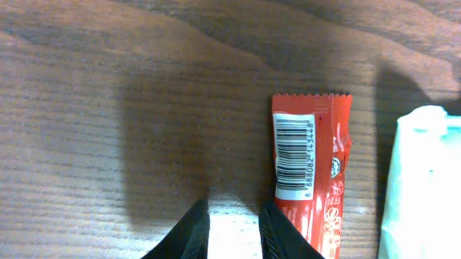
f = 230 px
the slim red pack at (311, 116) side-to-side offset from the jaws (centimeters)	3.0 right
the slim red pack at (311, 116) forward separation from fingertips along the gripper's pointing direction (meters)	0.009
